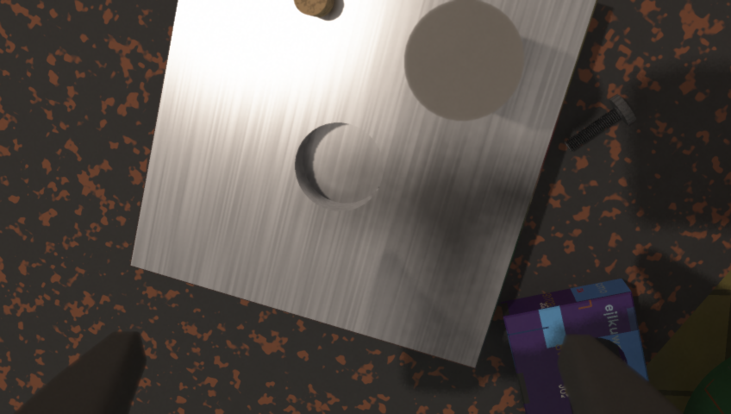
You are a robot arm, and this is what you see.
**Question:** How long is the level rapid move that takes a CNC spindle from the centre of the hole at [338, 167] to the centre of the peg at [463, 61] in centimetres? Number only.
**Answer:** 4.6

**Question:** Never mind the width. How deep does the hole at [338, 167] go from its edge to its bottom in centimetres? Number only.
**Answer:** 1.1

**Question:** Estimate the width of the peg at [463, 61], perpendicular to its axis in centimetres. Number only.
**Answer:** 2.1

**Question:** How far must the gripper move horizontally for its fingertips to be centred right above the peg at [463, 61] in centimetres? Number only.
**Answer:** 4.6

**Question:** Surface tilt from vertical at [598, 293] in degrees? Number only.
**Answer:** 1

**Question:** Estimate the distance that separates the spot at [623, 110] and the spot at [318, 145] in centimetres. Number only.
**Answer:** 9.0

